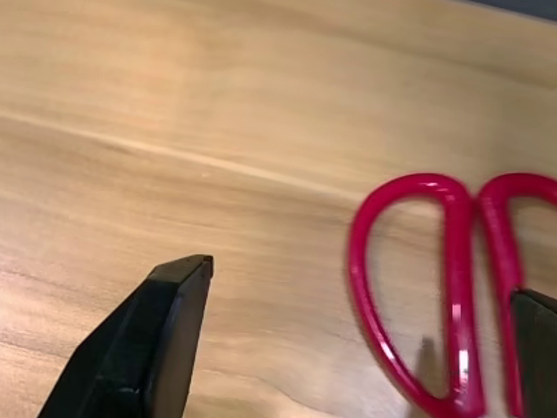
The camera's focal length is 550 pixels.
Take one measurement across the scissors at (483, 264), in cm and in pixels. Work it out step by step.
Actual size ≈ 7.9 cm
Edges: (413, 402), (530, 173)
Size in the image = √((530 − 413)² + (402 − 173)²) = 257 px
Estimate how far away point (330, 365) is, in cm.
15.8
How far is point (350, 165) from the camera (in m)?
0.179
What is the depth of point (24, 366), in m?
0.157
